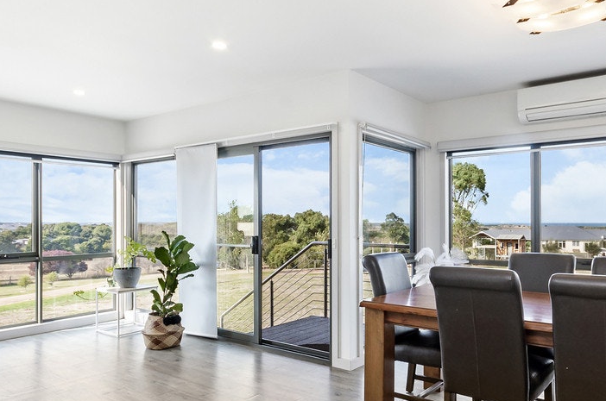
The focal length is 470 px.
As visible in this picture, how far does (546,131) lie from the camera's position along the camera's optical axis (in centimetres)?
418

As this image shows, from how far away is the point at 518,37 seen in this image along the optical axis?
3.15 metres

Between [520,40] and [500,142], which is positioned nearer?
[520,40]

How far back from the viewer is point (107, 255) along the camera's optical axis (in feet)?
20.4

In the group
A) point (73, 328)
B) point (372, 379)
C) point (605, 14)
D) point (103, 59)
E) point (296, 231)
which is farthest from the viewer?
point (73, 328)

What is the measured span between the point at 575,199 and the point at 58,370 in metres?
4.78

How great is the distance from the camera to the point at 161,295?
5.95 metres

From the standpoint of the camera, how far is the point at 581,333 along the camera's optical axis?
189 centimetres

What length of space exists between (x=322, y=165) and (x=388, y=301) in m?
1.86

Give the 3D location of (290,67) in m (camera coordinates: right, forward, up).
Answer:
(-0.09, 3.99, 1.10)

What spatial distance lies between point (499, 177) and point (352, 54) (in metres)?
2.09

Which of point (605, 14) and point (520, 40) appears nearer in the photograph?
point (605, 14)

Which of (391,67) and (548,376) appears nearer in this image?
(548,376)

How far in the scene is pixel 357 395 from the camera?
3.35 m

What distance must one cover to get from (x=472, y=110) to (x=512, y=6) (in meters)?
2.38

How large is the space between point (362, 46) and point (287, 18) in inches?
26.9

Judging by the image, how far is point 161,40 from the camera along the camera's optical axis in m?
3.46

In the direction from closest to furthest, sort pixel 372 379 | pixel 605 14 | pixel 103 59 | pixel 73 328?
pixel 605 14, pixel 372 379, pixel 103 59, pixel 73 328

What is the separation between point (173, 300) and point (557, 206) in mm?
4231

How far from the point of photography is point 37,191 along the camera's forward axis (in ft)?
18.5

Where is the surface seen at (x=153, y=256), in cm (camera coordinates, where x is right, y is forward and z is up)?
(-155, 515, -60)

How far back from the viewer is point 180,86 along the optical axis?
4.62m

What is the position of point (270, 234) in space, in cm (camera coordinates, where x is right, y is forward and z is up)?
(-30, 477, -35)
